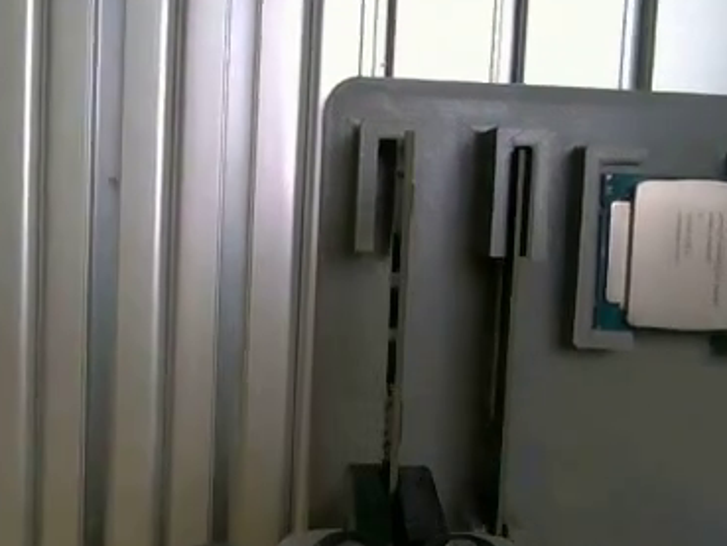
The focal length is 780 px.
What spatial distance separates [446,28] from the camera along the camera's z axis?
233 mm

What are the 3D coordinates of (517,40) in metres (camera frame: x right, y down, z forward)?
(0.046, -0.070, 0.236)

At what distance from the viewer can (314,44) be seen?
231 millimetres

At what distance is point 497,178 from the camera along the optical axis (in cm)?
20.7

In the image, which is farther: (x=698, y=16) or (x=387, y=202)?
(x=698, y=16)

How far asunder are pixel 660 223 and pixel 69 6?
0.600 feet

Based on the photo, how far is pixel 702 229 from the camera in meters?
0.222

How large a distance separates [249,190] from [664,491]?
0.157 metres

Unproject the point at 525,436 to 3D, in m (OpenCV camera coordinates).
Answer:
(0.048, 0.049, 0.237)

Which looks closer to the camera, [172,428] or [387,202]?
[387,202]

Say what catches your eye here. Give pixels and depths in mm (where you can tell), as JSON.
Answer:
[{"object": "table", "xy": [48, 274], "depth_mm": 230}, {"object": "processor chip", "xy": [688, 253], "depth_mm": 222}, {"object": "ram", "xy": [393, 367]}, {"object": "grey holder", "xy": [680, 476], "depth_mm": 242}]

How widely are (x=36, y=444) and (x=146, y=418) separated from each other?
0.036 m

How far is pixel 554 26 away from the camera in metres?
0.235

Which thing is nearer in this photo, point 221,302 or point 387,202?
point 387,202

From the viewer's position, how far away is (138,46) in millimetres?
227

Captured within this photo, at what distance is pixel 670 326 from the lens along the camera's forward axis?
0.224 meters

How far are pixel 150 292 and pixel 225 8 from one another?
88 mm

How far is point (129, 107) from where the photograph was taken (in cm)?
22.8
